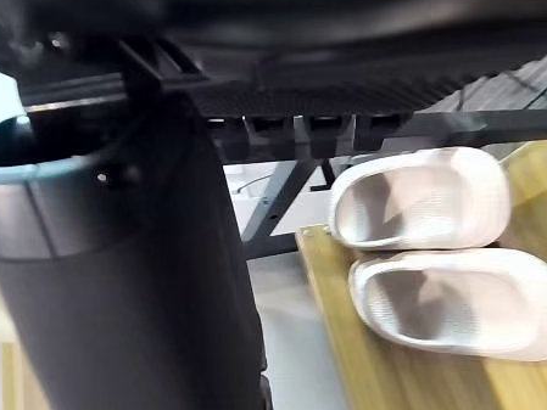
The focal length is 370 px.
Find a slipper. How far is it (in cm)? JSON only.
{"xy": [441, 197], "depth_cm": 32.2}
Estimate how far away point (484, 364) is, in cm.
33.5
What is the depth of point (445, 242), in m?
0.321
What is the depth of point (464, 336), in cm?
31.6
